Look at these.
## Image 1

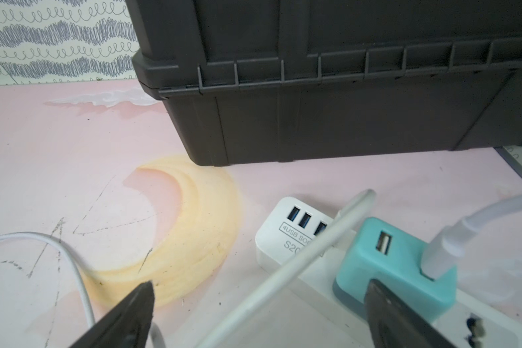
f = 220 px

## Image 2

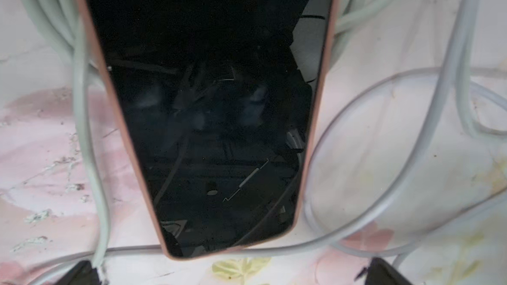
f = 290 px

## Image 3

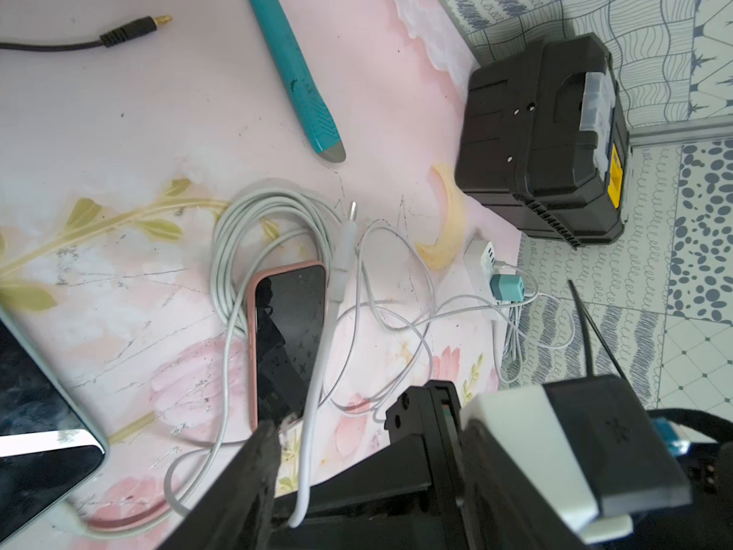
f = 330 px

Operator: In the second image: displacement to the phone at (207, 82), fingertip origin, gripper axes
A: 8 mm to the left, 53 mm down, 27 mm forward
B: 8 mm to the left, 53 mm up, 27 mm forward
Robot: B
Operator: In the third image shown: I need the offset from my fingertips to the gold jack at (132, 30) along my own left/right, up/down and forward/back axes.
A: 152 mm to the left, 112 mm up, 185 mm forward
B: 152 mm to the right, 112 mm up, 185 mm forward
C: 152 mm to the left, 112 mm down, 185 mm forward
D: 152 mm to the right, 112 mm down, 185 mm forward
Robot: A
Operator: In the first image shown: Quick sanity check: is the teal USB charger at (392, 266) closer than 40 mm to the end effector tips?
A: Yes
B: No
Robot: B
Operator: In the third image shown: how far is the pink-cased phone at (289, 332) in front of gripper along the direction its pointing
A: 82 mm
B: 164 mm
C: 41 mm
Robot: B
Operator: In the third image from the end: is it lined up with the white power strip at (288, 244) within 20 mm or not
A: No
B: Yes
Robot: A
